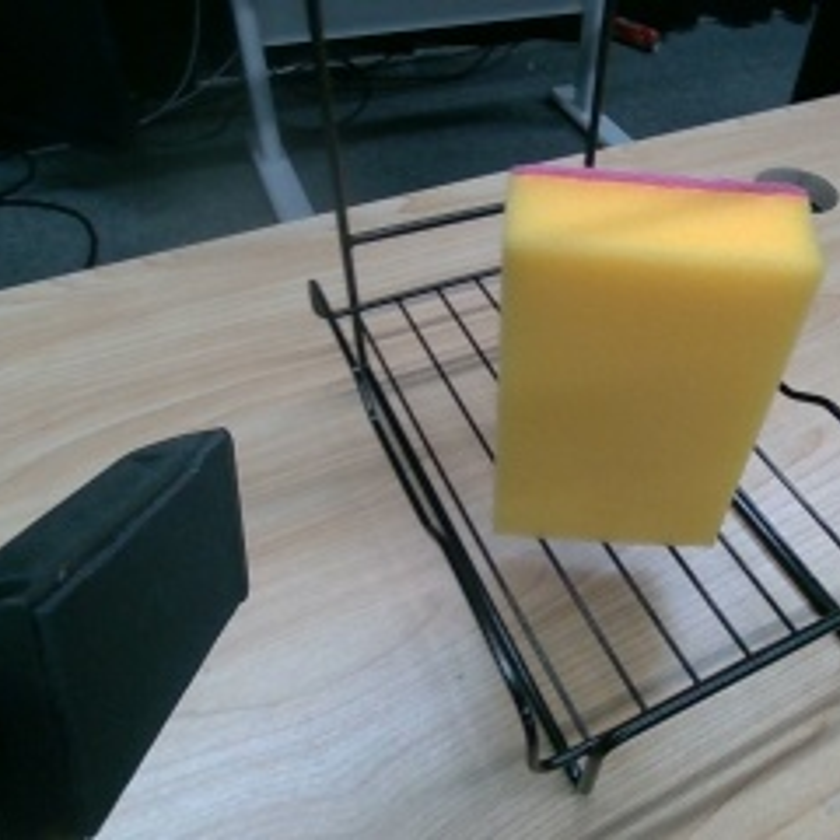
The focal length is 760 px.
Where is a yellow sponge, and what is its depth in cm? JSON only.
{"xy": [659, 267], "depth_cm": 16.0}
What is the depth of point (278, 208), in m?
1.470
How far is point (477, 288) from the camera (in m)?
0.369
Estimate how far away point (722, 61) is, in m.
2.115
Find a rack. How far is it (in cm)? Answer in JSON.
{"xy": [628, 628], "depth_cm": 25.8}
